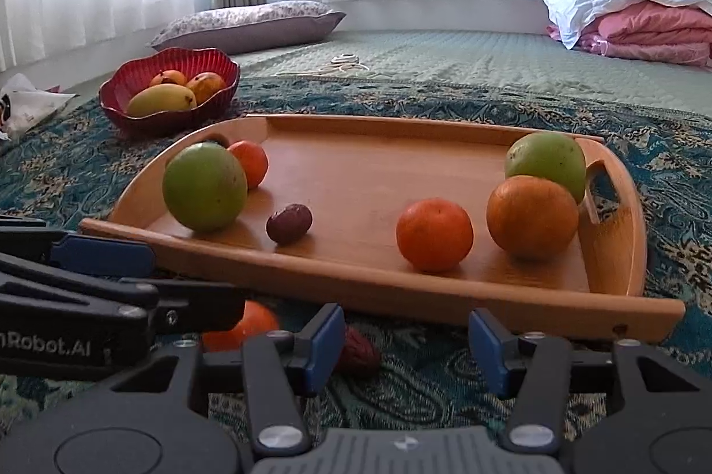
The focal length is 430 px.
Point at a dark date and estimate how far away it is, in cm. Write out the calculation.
Location: (362, 353)
Edges: (356, 375), (365, 336)
Size in pixels = √((365 − 356)² + (375 − 336)²) = 40 px
Physical size ≈ 1.7 cm
Depth = focal length × physical size ÷ size in pixels = 430 × 1.7 ÷ 40 = 18.3 cm
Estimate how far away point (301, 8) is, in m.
1.32
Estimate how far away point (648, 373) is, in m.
0.08
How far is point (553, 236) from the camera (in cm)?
21.3
